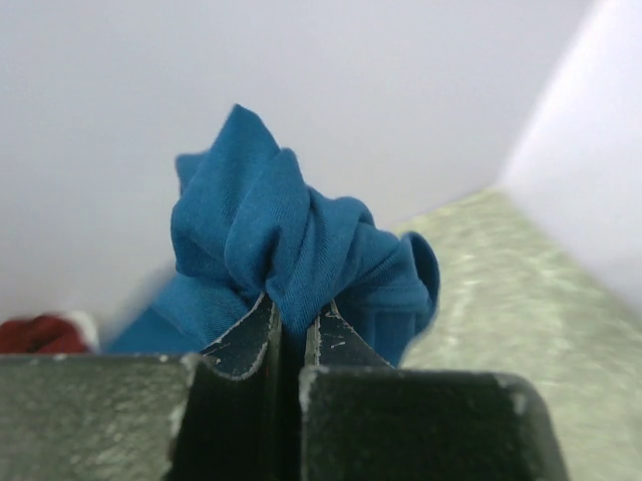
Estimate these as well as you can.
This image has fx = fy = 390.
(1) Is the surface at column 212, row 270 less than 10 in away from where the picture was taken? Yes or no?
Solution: Yes
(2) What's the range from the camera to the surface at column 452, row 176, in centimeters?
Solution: 84.8 cm
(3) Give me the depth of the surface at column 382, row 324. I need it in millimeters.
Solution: 149 mm
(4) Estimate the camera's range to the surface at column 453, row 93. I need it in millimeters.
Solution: 644 mm
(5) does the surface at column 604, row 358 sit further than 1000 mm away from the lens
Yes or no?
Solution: No
